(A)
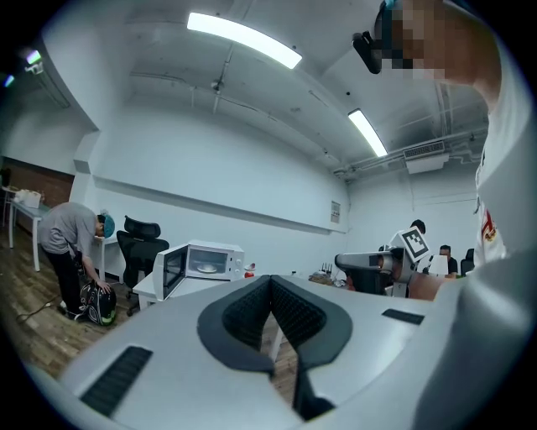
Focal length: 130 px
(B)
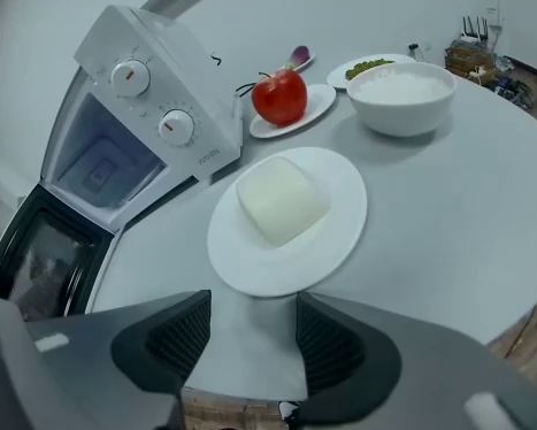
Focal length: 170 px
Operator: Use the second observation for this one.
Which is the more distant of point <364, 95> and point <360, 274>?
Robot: That would be point <364, 95>.
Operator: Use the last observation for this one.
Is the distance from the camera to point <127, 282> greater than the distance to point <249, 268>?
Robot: yes
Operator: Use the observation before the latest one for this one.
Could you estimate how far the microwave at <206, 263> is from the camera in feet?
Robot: It's 2.9 feet away.
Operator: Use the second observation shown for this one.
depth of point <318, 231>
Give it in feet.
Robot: It's roughly 0.4 feet from the lens.
